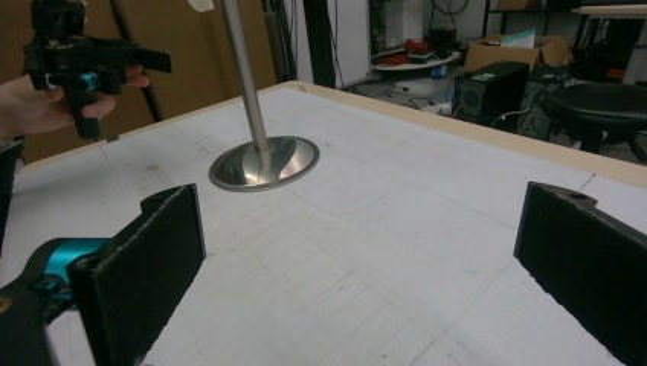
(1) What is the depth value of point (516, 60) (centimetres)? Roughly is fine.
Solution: The depth is 226 centimetres.
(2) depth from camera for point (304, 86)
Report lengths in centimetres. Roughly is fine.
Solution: Around 77 centimetres.
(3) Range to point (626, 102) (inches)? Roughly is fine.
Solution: 37 inches or so.
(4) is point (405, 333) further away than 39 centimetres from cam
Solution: No.
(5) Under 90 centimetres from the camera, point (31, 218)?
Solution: Yes.
